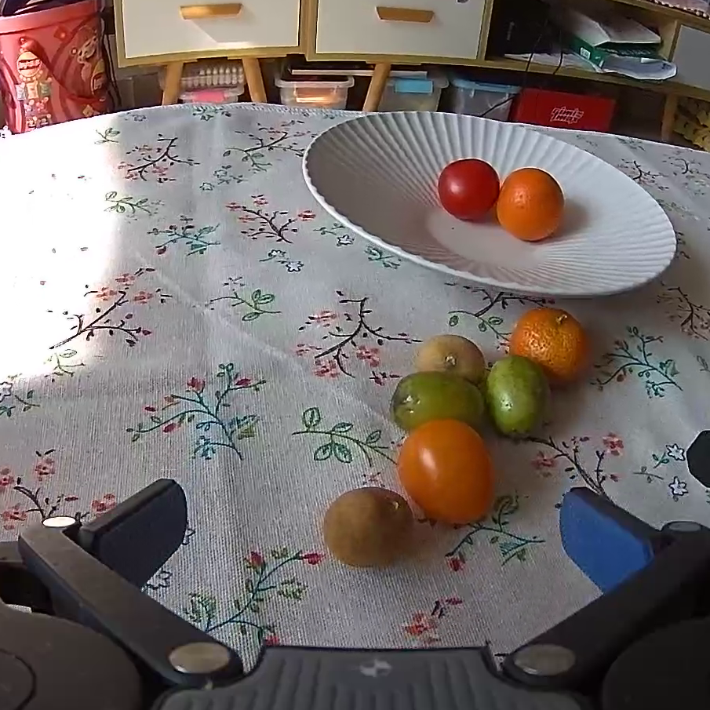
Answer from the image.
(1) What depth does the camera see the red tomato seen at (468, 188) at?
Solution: 32.5 cm.
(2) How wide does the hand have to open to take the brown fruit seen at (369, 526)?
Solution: 2.9 cm.
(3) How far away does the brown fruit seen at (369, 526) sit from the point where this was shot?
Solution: 17.1 cm.
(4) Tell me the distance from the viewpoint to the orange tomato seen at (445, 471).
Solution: 18.5 cm.
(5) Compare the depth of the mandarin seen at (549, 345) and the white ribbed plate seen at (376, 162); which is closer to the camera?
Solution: The mandarin.
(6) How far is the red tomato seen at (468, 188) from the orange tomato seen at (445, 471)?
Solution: 19.5 cm.
